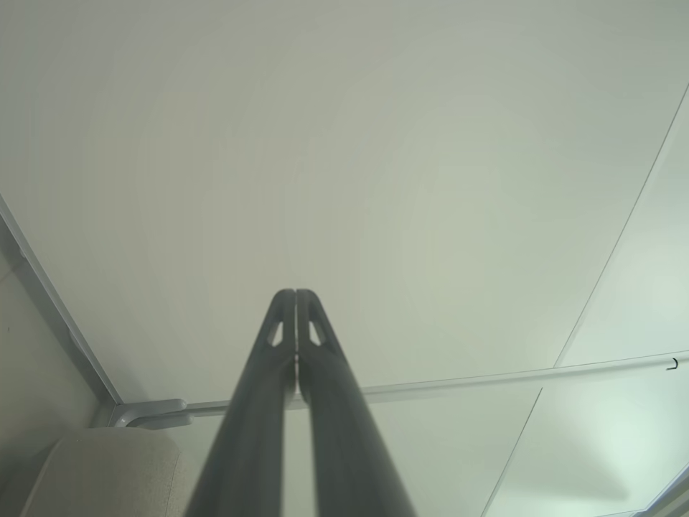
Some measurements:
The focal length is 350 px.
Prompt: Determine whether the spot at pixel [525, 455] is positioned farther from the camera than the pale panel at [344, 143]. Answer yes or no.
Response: yes

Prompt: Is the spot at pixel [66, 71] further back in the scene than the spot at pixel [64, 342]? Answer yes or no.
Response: no

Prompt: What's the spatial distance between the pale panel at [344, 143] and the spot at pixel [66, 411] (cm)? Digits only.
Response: 87

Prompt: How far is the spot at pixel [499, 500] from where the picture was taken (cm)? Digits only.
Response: 143

